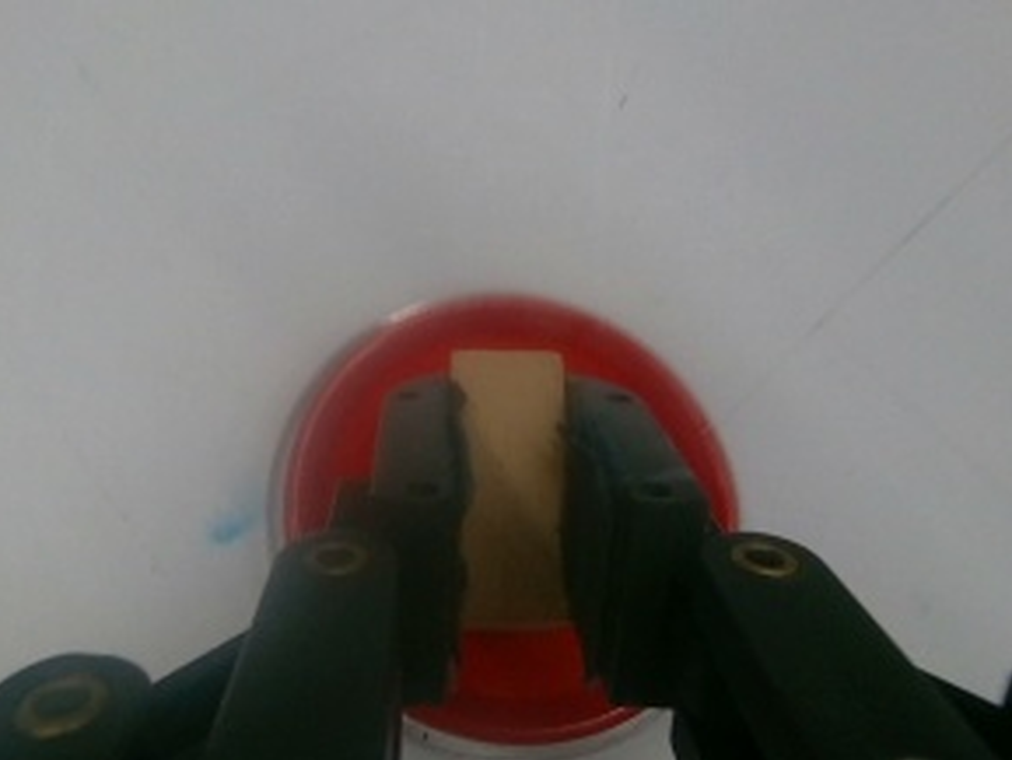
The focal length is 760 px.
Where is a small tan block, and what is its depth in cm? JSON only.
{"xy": [509, 460], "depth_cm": 9.9}
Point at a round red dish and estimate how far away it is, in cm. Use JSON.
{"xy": [358, 411], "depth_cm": 13.1}
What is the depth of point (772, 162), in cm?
17.9
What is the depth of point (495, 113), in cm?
17.4
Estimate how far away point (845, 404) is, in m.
0.158
